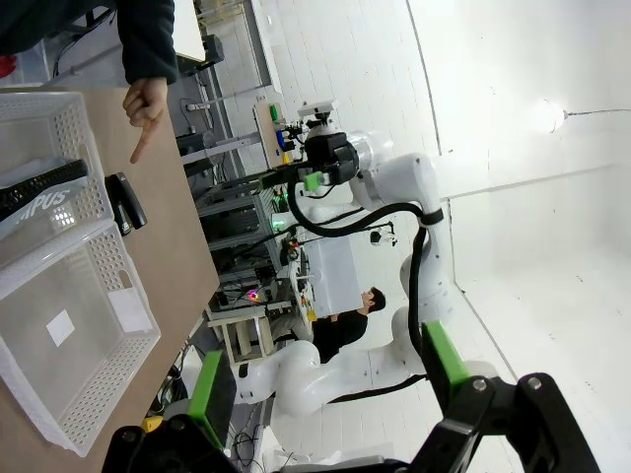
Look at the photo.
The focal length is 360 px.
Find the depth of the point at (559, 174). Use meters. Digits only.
3.40
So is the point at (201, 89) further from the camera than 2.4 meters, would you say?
Yes.
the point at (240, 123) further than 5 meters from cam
No.
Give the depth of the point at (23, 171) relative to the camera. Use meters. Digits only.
0.36
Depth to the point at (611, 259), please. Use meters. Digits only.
3.13
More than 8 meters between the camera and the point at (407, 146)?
No.
